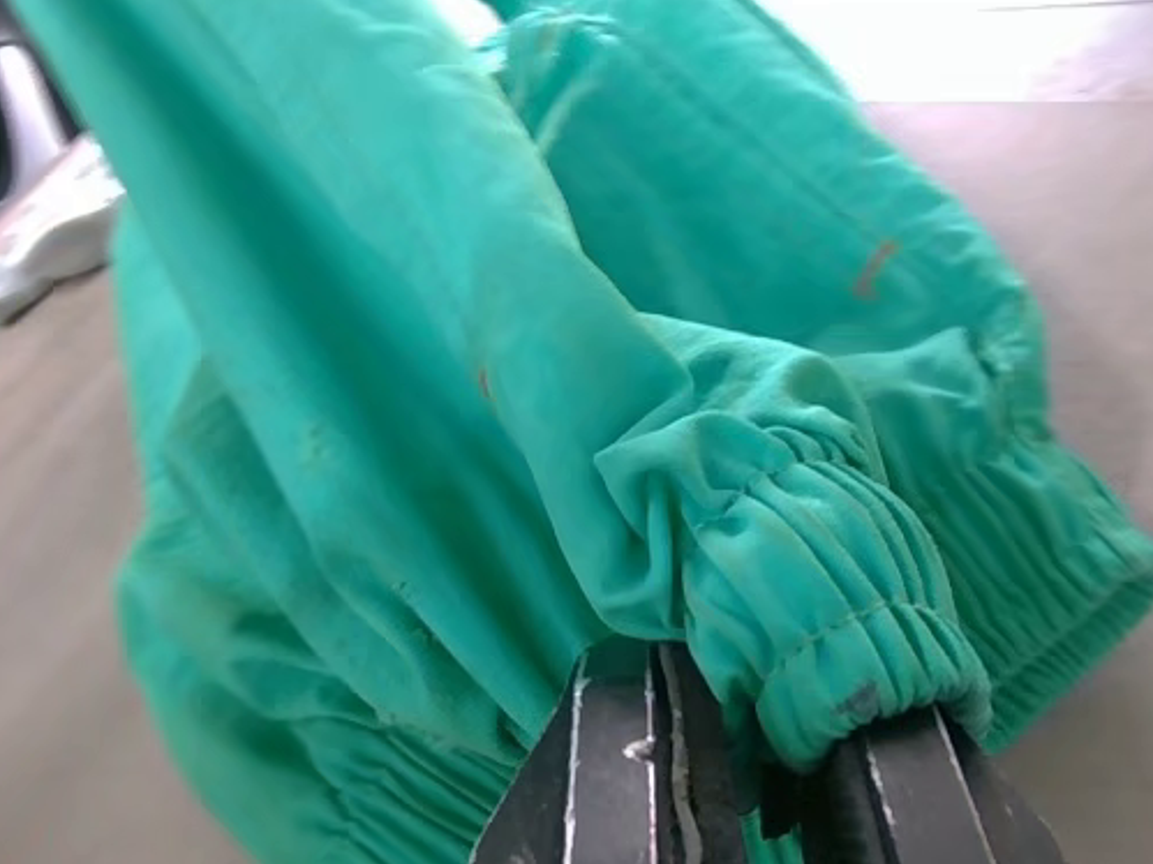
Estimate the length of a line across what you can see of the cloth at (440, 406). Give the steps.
Physical span ≈ 15.3 cm
Edge pixels: (119, 587), (894, 152)
Apparent span = √((894 − 119)² + (587 − 152)²) = 889 px
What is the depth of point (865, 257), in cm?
14.6
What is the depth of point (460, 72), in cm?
11.3
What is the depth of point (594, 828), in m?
0.063
